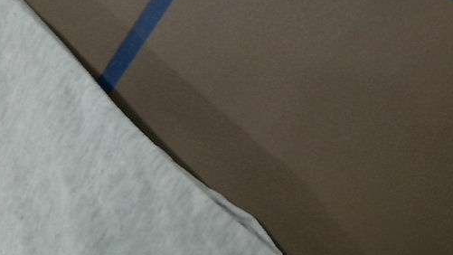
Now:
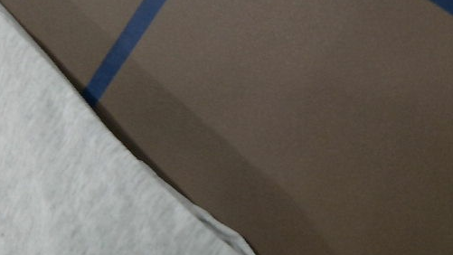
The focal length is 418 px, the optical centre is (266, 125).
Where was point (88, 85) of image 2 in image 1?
[103, 72]
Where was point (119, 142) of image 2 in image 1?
[137, 128]
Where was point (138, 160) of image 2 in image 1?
[156, 146]
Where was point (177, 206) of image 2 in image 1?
[194, 190]
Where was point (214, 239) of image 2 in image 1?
[230, 221]
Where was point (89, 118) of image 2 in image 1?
[108, 104]
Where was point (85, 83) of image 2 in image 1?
[100, 71]
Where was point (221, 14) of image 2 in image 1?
[235, 4]
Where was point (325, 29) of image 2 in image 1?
[338, 19]
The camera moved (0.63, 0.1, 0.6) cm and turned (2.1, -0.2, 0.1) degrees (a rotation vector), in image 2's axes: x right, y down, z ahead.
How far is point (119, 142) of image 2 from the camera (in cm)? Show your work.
Match in image 1: (137, 128)
Lens distortion: small
Without the rotation = (137, 128) rotated by (-2.1, 0.2, -0.1) degrees = (138, 144)
Shift in x = 138 - 119 = 19 px
Pixels from centre = 138 - 266 = -128 px
Depth = (focal length * move right - pixels from centre * move ahead) / shift = (418 * 0.63 - (-128) * 0.6) / 19 = (263.34 - (-76.8)) / 19 = 340.14 / 19 = 17.9 cm
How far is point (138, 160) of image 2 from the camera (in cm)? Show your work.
Match in image 1: (156, 146)
Lens distortion: small
Without the rotation = (156, 146) rotated by (-2.1, 0.2, -0.1) degrees = (157, 162)
Shift in x = 157 - 138 = 19 px
Pixels from centre = 157 - 266 = -109 px
Depth = (focal length * move right - pixels from centre * move ahead) / shift = (418 * 0.63 - (-109) * 0.6) / 19 = (263.34 - (-65.4)) / 19 = 328.74 / 19 = 17.3 cm
